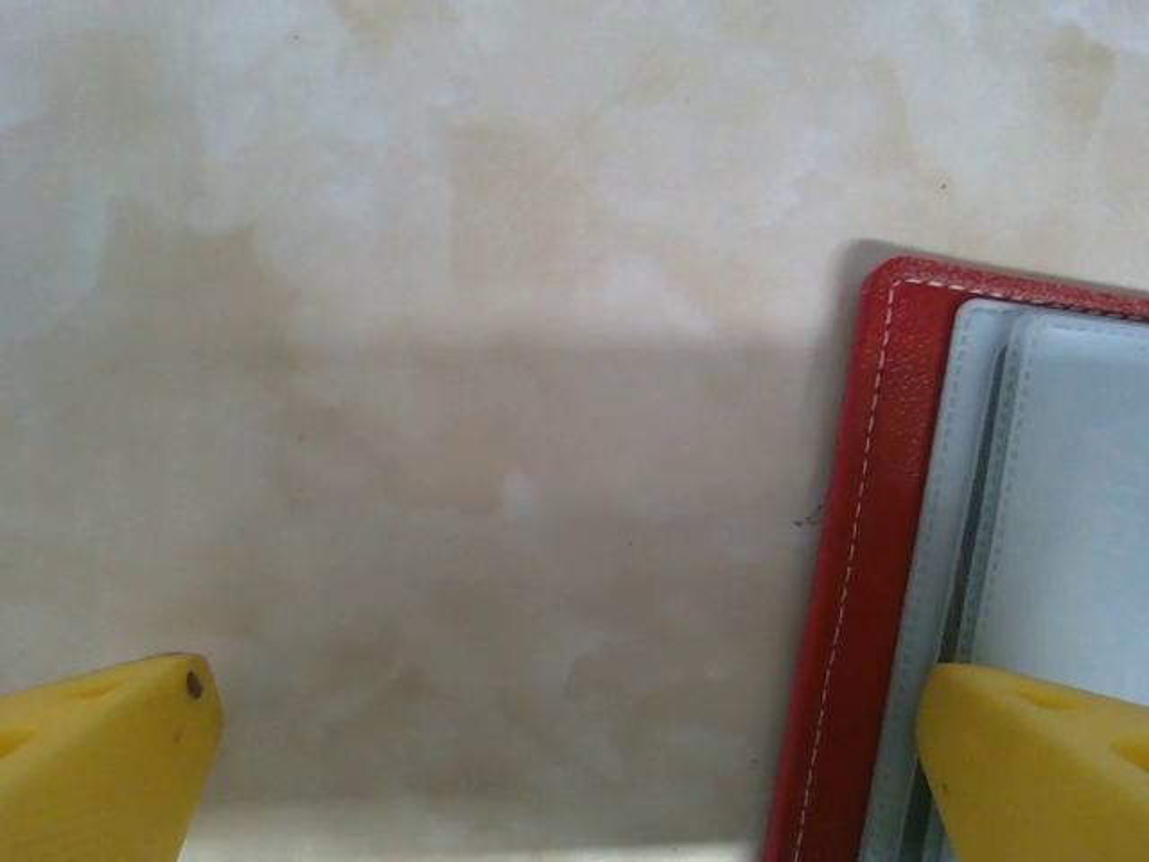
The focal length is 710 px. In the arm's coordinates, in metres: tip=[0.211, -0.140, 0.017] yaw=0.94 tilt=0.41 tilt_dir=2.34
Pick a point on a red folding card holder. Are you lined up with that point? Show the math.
Red folding card holder: pixel (911, 297)
Going straight down, the gripper lands at: (564, 672)
Offset right in the picture: about 0.046 m
Offset up in the picture: about 0.054 m
Picture right, in the arm's axes = (cos(yaw), sin(yaw)) = (cos(0.94), sin(0.94)) = (0.590, 0.808)
Picture up, in the arm's axes = (-sin(yaw), cos(yaw)) = (-0.808, 0.590)
Move = offset right * picture right + offset up * picture up = 0.046 * (0.590, 0.808) + 0.054 * (-0.808, 0.590) = (-0.016, 0.069) m
New position = tip + move = (0.211, -0.140) + (-0.016, 0.069) = (0.195, -0.071) m
Length of the move = sqrt((-0.016)^2 + 0.069^2) = 0.071 m
Lined up (within 0.02 m)? 0.071 >= 0.02, so no
